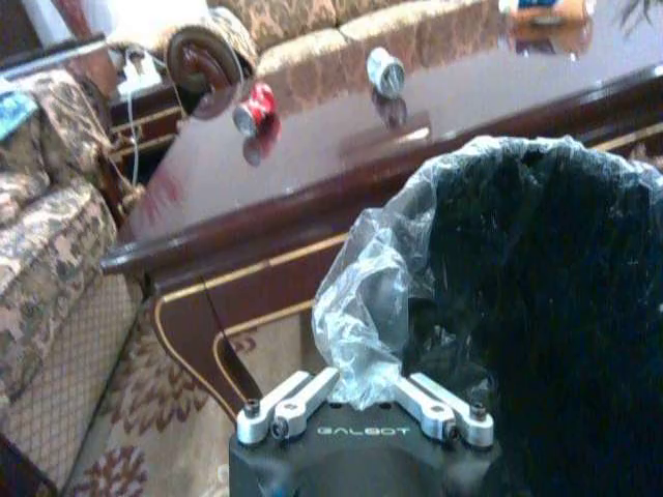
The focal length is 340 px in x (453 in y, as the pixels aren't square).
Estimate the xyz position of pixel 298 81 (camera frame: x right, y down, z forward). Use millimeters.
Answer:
(-110, -376, 989)

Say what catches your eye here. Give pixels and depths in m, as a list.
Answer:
- red can [254,109]: 0.712 m
- bag-lined trash bin [539,312]: 0.213 m

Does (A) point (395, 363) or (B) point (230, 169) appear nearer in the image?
(A) point (395, 363)

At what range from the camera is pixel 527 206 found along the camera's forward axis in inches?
7.93

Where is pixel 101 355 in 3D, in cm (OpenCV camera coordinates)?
(-71.0, 23.7, 100.7)

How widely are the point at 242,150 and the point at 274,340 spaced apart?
0.513 m

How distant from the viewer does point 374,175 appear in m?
0.512

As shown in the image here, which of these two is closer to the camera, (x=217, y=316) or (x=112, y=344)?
(x=217, y=316)

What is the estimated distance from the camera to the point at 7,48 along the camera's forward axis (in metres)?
1.920

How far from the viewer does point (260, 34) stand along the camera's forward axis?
1.955 meters

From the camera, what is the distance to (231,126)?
2.727ft

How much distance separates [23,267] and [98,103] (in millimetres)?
658

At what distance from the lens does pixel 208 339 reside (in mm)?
643

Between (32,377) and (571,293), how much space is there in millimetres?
1007

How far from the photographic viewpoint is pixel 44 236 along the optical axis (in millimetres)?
822

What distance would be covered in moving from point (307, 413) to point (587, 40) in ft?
2.637

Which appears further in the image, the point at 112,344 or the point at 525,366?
the point at 112,344

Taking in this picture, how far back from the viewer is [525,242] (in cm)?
20.7
